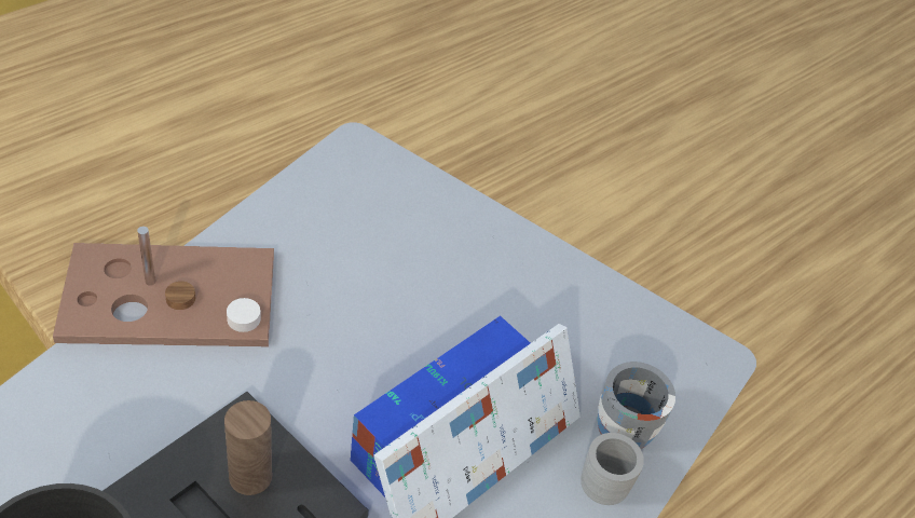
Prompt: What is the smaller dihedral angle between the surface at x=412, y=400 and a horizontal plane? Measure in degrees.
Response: 0°

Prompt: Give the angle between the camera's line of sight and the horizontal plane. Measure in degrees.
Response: 48°

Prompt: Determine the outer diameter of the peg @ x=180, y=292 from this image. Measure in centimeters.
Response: 2 cm

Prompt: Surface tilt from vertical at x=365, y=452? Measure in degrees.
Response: 0°

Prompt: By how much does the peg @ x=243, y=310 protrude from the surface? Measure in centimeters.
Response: 1 cm

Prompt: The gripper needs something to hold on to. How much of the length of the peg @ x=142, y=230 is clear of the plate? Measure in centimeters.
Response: 5 cm

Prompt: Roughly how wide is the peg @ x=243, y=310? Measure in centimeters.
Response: 2 cm

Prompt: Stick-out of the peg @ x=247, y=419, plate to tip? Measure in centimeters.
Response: 6 cm

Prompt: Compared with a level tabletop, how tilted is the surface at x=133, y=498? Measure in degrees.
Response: 0°

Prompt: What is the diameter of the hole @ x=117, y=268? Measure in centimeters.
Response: 2 cm

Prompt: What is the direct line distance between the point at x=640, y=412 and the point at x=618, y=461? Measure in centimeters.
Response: 5 cm

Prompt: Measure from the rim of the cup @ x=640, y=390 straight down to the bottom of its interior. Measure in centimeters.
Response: 4 cm

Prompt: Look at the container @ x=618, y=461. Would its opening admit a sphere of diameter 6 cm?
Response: Nope

